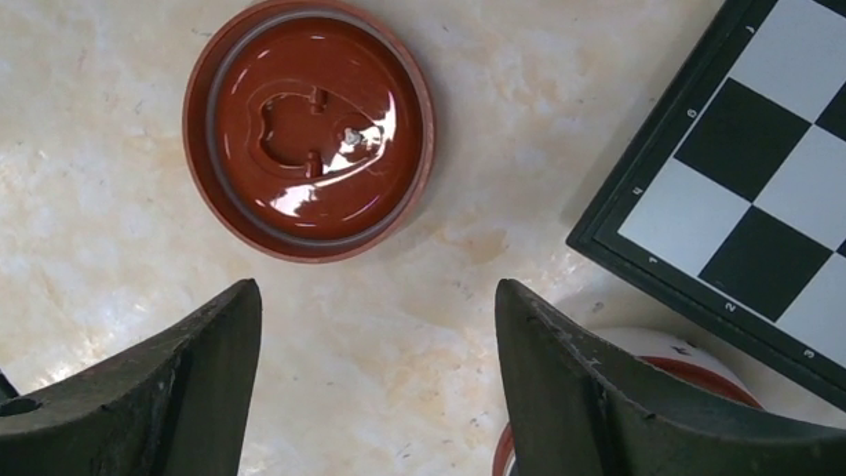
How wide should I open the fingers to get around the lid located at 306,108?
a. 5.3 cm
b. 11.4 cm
b

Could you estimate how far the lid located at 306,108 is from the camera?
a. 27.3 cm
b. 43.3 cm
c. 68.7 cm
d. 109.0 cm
a

